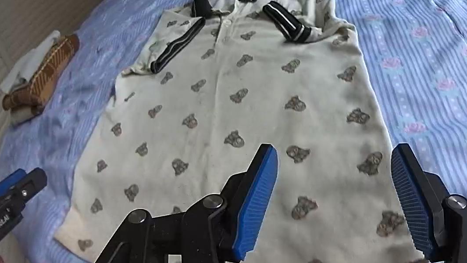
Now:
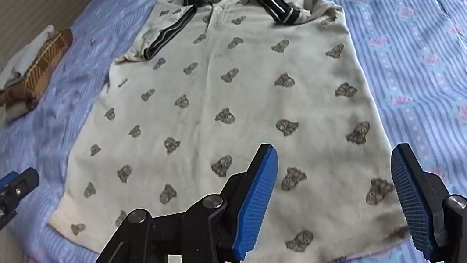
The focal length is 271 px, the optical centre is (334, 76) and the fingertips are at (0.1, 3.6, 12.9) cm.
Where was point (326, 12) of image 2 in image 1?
[338, 30]
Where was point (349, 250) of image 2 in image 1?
out of view
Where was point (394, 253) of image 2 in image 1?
out of view
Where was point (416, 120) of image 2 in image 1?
[429, 151]
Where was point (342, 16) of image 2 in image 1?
[355, 36]
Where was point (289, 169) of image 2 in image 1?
[299, 198]
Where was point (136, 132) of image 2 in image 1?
[143, 150]
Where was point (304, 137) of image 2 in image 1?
[315, 165]
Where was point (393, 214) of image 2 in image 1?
[403, 247]
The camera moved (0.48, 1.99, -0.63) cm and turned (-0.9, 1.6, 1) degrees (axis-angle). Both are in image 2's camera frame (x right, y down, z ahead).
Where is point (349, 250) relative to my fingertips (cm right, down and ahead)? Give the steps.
Match in image 1: out of view, so can't triangulate
Depth by eye ≈ 15.0 cm
Right of the camera ≈ 1.0 cm
Down from the camera ≈ 11.3 cm
From the fingertips = (right, down, depth) - fingertips = (1.0, 11.3, 15.0) - (0.1, 3.6, 12.9) = (0.9, 7.7, 2.1) cm
Between the fingers? no
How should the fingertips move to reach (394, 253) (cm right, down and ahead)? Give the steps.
Match in image 1: out of view, so can't triangulate
Depth by eye ≈ 14.3 cm
Right of the camera ≈ 3.8 cm
Down from the camera ≈ 11.2 cm
From the fingertips = (right, down, depth) - fingertips = (3.8, 11.2, 14.3) - (0.1, 3.6, 12.9) = (3.7, 7.6, 1.4) cm
Between the fingers? no
